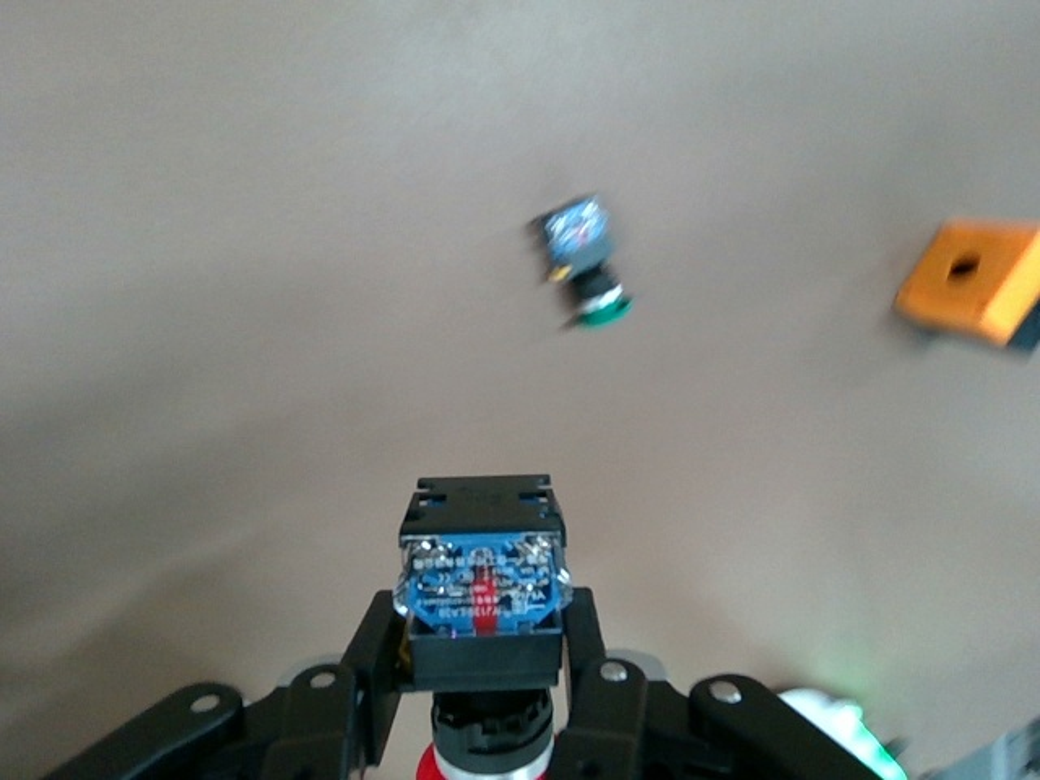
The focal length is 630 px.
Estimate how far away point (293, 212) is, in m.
0.362
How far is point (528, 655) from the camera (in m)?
0.130
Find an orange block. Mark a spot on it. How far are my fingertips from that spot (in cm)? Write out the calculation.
Where the fingertips would meet: at (482, 621), depth ≈ 16.4 cm
Orange block: at (972, 285), depth ≈ 45.0 cm
Forward = object depth - fingertip depth = 45.0 - 16.4 = 28.6 cm
Right of the fingertips ≈ 33.6 cm
Down from the fingertips ≈ -13.7 cm
Total distance = √(forward² + right² + down²) = √(28.6² + 33.6² + (-13.7)²) = 46.2 cm
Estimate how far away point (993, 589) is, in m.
0.660
